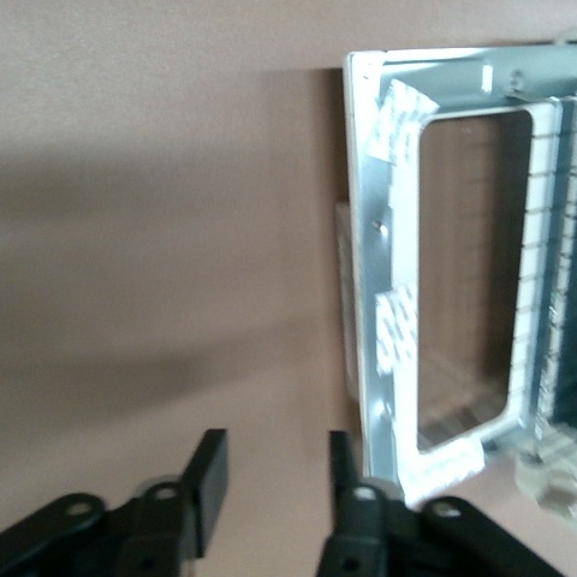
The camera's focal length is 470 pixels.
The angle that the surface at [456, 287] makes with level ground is 1 deg.
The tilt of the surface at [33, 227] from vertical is 90 deg.
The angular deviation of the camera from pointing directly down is 31 deg.
